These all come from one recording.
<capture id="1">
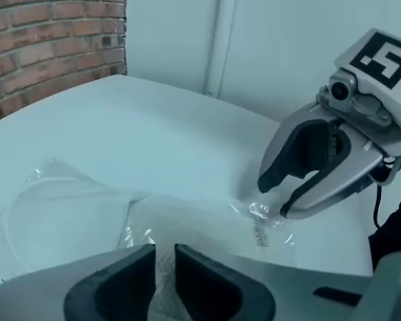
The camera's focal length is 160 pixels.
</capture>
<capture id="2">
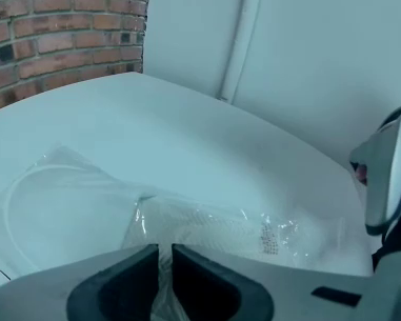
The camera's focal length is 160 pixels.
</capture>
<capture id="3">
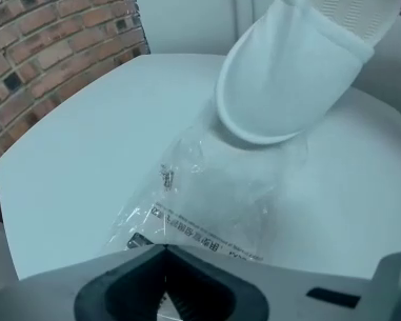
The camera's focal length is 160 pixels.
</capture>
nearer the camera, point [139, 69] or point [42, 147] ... Point [42, 147]
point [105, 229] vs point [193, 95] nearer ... Point [105, 229]
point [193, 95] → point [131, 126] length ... 12.1 centimeters
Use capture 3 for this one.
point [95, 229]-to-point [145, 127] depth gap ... 9.8 centimeters
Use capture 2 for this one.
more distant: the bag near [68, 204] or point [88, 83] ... Point [88, 83]
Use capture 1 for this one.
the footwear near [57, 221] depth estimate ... 11.1 centimeters
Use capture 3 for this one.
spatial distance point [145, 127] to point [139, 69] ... 29.5 centimeters
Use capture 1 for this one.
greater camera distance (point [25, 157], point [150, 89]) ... Point [150, 89]
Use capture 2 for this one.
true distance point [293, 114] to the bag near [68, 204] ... 57.6 centimeters
